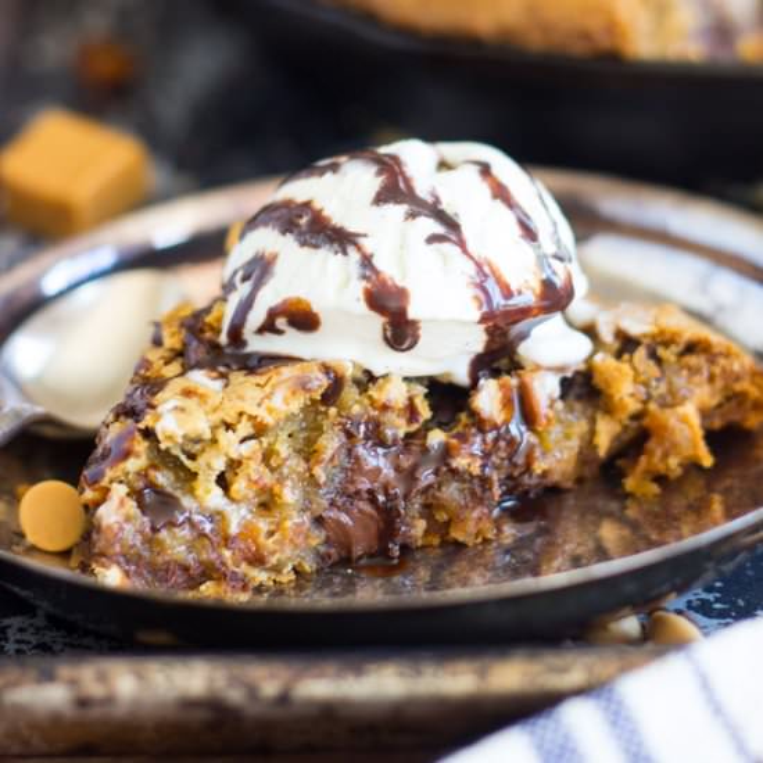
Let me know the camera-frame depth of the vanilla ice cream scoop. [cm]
Approximately 32.7 cm.

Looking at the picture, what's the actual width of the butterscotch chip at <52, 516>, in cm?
Best guess: 1.0 cm.

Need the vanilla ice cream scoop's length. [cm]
It measures roughly 5.6 cm.

